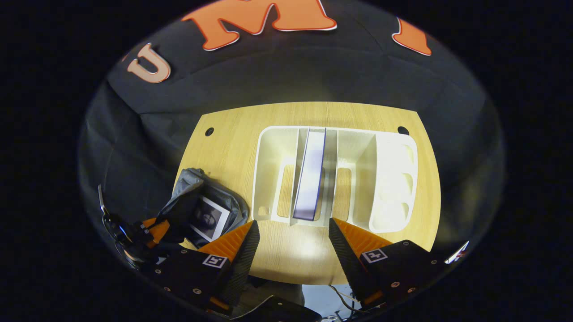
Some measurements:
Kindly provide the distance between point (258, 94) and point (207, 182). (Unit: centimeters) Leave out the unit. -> 45.1
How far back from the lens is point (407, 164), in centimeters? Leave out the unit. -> 22.8
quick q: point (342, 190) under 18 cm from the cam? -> no
